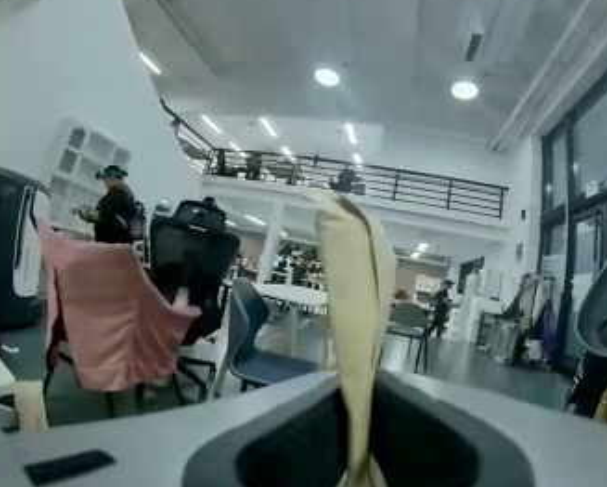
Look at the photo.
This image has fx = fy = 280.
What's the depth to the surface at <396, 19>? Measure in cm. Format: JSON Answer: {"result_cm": 417.0}
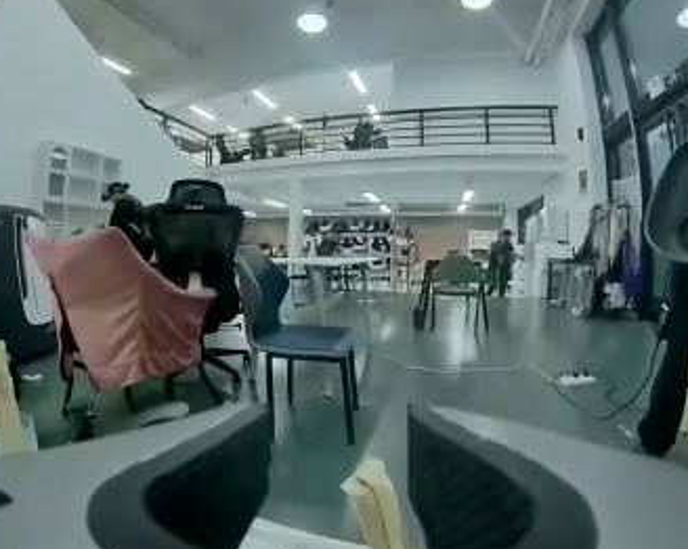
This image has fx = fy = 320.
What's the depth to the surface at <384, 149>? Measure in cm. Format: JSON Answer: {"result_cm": 570.9}
